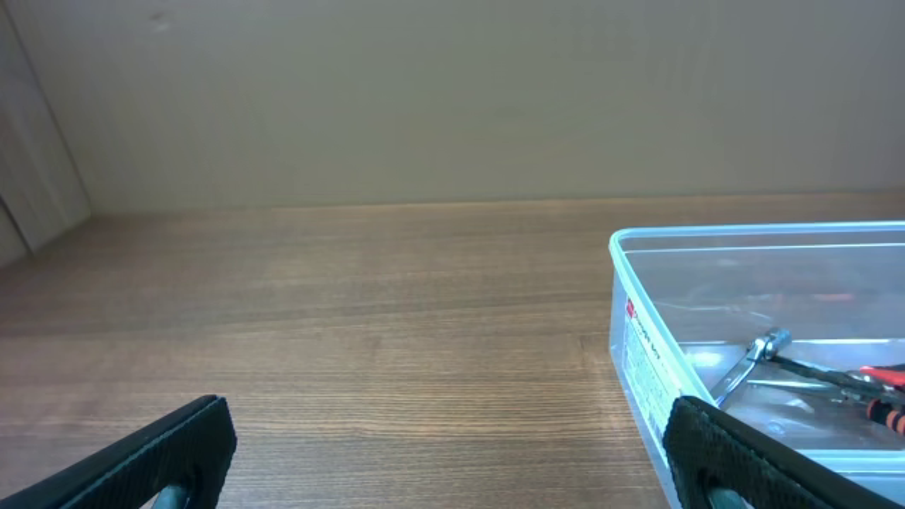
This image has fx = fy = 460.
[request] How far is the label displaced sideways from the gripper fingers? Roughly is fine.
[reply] right: 11 cm
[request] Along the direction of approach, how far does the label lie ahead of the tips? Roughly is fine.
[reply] roughly 12 cm
